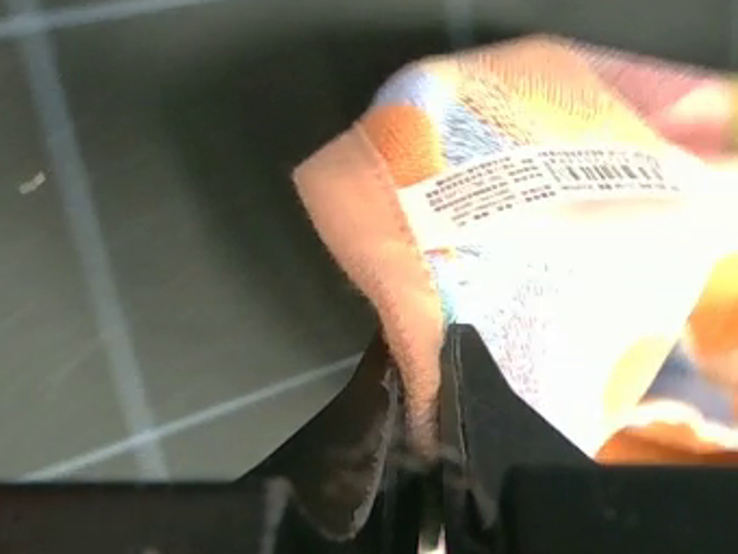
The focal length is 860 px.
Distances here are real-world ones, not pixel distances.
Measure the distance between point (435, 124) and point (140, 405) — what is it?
0.114 metres

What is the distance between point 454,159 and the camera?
16.0 cm

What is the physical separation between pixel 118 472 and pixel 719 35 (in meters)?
0.225

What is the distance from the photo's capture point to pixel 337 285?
24.0 cm

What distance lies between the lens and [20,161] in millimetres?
193

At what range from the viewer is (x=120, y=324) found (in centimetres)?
21.7

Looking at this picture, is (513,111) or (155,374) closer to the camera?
(513,111)

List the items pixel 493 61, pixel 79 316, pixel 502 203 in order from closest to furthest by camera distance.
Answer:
pixel 502 203, pixel 493 61, pixel 79 316

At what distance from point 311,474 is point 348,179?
0.076 m

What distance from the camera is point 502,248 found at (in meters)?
0.151

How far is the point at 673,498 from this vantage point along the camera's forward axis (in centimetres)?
3.4

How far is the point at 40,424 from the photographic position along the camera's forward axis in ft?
0.717

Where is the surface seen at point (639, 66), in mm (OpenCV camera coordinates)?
(81, -63, 246)

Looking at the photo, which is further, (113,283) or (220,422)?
(220,422)

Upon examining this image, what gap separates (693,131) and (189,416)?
16.7 centimetres

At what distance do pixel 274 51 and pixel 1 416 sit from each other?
109 mm

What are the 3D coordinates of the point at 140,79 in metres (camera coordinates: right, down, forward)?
(-0.052, -0.045, 0.196)

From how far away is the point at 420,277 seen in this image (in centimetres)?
13.3

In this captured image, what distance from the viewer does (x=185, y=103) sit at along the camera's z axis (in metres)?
0.203

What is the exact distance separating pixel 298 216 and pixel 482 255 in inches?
3.45

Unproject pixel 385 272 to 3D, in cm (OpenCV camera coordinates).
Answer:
(0.3, -0.1, 13.1)

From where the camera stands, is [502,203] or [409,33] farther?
[409,33]

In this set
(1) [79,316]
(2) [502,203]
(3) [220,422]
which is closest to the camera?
(2) [502,203]
